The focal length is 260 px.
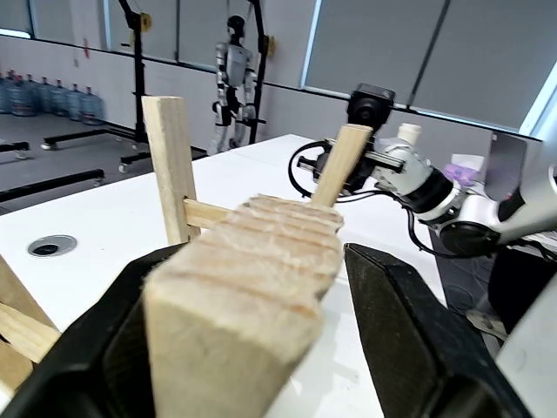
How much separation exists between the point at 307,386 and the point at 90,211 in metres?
0.459

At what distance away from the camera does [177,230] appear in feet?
0.770

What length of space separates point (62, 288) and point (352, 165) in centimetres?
36.1

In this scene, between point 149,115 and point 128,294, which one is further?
point 149,115

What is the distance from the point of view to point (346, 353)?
1.030 ft

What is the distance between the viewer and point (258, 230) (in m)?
0.091

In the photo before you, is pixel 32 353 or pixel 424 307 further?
pixel 32 353

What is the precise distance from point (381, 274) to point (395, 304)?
10 mm

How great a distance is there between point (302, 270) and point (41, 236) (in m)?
0.477

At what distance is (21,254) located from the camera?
0.352 m

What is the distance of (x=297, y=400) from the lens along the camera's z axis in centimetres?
25.8

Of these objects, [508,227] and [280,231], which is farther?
[508,227]

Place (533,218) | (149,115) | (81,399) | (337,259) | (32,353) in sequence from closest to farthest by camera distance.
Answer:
(81,399) < (337,259) < (32,353) < (149,115) < (533,218)

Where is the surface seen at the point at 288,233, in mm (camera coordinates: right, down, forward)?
(3, 2, 92)

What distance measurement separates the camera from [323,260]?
0.080 metres

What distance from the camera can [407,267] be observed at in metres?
0.071

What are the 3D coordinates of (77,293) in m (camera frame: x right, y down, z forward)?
(-0.242, 0.078, 0.318)

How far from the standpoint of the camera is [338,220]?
0.108 metres

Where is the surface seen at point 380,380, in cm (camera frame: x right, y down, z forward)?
(2.6, 3.9, 6.7)

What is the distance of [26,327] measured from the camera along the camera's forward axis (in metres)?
0.149

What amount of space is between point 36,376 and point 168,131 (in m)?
0.191

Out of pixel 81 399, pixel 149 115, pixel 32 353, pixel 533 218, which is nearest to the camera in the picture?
pixel 81 399

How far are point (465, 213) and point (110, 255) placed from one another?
19.71 inches
